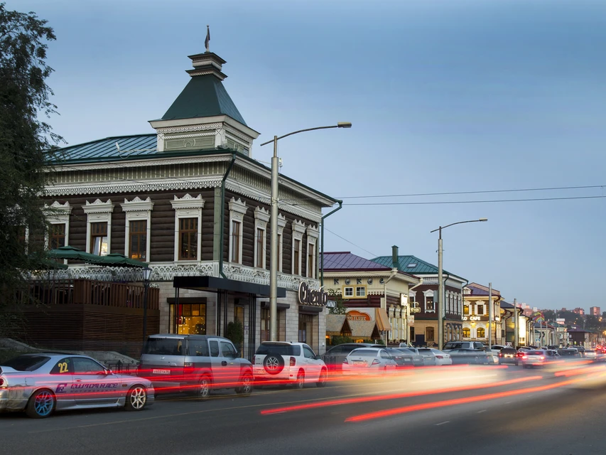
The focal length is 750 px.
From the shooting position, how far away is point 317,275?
155 feet

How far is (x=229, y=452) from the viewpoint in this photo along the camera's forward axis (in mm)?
11412

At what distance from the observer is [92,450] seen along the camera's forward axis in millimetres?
11313

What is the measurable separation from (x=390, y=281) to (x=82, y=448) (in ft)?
185

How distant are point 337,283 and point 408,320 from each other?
910 cm

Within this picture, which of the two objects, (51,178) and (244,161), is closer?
(51,178)

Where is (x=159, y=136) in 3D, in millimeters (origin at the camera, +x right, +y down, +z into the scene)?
(-7387, -4663, 38851)

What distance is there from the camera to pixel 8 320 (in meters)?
27.6

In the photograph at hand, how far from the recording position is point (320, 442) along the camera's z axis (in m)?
12.7

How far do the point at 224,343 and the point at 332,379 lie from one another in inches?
445

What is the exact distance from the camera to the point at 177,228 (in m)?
36.7

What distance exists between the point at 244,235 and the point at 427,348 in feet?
42.1

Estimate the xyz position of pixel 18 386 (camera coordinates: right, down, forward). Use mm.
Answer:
(-5709, 3182, 15139)

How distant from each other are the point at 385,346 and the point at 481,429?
74.5 ft

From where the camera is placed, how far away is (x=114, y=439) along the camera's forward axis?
12.5 m

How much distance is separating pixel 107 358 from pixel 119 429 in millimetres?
15596

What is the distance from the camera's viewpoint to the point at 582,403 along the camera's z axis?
69.3 feet

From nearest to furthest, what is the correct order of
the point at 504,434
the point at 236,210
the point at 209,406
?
1. the point at 504,434
2. the point at 209,406
3. the point at 236,210

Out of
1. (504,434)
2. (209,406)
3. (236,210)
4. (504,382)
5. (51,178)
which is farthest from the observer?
(236,210)

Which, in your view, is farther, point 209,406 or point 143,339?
point 143,339

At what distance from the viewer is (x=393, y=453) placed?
1164 centimetres

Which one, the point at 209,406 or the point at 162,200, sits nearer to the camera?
the point at 209,406

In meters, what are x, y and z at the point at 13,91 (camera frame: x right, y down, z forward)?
(-8.39, -3.95, 21.92)
